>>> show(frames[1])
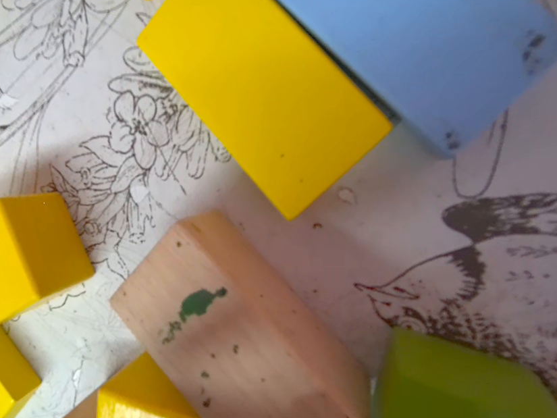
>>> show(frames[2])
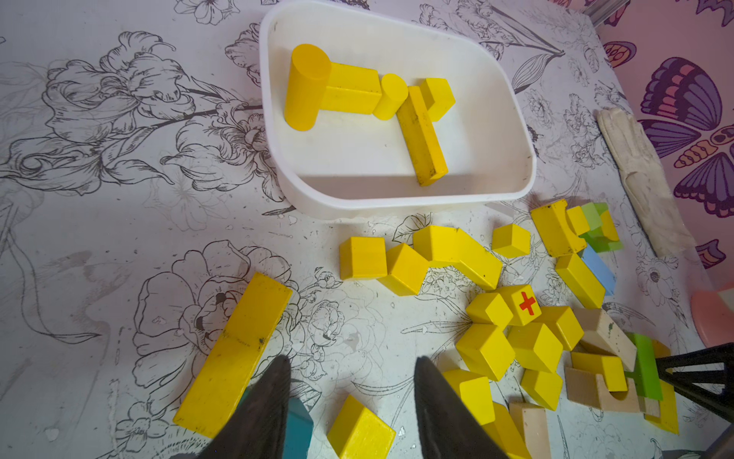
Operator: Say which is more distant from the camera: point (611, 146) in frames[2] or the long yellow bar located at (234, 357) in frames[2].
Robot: Point (611, 146) in frames[2]
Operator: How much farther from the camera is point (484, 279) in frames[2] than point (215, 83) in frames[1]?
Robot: 13.6 cm
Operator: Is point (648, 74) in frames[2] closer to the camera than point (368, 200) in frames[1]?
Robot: No
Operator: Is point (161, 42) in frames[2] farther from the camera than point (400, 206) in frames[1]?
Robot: Yes
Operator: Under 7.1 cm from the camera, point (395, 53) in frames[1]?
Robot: No
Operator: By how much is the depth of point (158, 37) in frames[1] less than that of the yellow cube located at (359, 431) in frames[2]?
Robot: 4.8 cm
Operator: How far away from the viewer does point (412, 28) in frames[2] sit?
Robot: 23.1 cm
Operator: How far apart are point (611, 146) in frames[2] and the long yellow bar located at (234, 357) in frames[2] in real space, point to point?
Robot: 61.0 cm
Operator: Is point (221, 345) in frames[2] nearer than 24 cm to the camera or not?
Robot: Yes
